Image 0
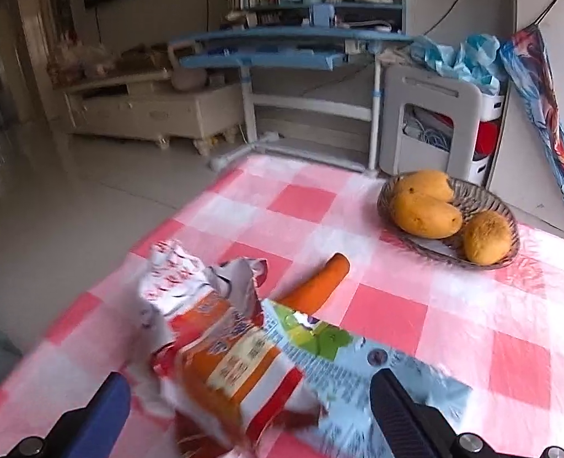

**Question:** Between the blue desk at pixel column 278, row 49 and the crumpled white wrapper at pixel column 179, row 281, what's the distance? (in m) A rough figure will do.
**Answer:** ~0.95 m

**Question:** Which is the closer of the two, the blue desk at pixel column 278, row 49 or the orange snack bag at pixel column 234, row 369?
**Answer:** the orange snack bag

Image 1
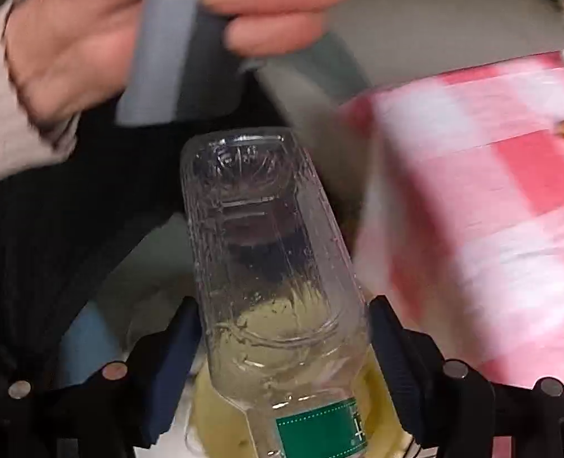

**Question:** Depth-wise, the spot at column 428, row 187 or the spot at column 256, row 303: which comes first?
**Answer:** the spot at column 256, row 303

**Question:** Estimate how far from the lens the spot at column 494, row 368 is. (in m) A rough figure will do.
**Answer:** ~0.12 m

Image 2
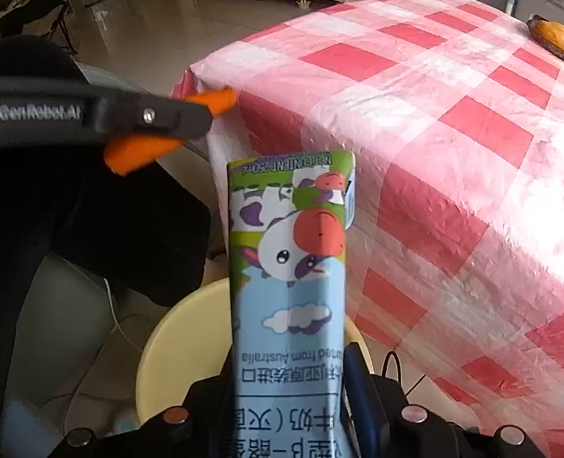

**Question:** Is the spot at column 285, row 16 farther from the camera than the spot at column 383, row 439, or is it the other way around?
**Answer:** the spot at column 285, row 16

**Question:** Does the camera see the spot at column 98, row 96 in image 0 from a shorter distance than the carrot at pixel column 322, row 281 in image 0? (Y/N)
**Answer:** N

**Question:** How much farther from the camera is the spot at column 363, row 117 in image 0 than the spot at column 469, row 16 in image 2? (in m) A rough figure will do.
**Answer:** 0.87 m

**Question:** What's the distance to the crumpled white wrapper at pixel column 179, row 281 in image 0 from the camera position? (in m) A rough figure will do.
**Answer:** ~0.18 m

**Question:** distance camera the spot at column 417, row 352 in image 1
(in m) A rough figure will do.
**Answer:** ~0.08 m

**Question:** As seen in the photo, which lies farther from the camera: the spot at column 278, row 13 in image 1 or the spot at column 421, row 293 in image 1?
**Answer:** the spot at column 421, row 293 in image 1

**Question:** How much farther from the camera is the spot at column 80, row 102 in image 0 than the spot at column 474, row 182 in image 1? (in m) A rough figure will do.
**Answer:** 1.69 m

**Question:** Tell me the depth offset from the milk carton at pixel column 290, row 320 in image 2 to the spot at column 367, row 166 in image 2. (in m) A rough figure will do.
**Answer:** ~0.08 m

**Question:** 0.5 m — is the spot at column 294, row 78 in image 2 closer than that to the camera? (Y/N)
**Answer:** Y

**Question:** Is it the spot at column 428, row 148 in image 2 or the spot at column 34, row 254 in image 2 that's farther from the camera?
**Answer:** the spot at column 34, row 254 in image 2

